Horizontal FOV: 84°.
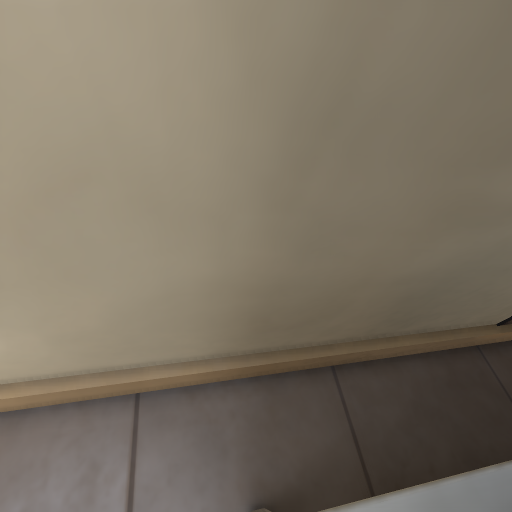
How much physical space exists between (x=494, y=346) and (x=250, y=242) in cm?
90.2

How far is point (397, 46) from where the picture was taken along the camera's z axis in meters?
0.167

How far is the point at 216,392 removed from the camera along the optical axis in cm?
62.2

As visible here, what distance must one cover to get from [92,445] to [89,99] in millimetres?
619

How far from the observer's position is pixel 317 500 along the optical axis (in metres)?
0.538

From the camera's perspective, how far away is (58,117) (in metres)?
0.167

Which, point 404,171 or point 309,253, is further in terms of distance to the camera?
point 309,253

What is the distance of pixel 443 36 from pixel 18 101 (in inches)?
9.67

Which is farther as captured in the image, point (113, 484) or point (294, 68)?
point (113, 484)

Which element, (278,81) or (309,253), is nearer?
(278,81)

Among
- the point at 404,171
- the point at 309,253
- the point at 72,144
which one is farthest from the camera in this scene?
the point at 309,253

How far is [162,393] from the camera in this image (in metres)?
0.605

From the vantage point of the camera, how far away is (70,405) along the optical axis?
0.566 meters

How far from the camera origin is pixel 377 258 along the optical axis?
0.363m

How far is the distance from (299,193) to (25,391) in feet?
1.906

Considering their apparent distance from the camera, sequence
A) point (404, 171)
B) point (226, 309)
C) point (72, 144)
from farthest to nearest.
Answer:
point (226, 309)
point (404, 171)
point (72, 144)

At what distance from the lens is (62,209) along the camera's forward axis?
0.220 m

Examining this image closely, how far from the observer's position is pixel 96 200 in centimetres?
21.8

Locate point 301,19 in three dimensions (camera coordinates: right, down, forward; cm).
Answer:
(2.4, -12.4, 14.8)

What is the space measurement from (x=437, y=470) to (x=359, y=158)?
2.348 ft

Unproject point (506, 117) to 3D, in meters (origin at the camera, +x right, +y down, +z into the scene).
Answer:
(0.195, -0.108, 0.221)

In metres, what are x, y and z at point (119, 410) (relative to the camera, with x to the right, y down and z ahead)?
(-0.277, 0.313, 0.574)

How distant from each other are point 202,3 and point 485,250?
1.469 ft
